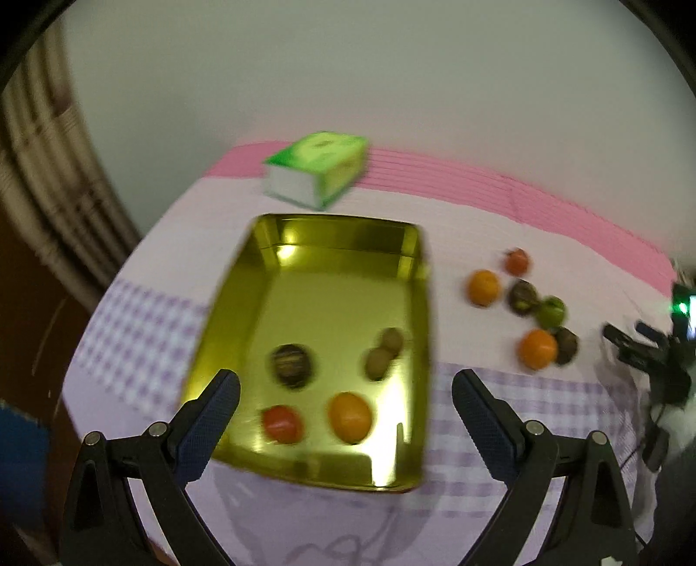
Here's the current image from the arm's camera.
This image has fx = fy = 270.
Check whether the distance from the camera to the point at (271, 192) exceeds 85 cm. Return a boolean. false
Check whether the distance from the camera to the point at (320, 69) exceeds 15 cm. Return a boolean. true
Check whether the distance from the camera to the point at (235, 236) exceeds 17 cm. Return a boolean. true
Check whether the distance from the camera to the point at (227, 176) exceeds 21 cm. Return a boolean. true
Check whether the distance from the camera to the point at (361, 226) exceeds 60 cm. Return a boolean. false
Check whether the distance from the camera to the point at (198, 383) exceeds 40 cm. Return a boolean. false
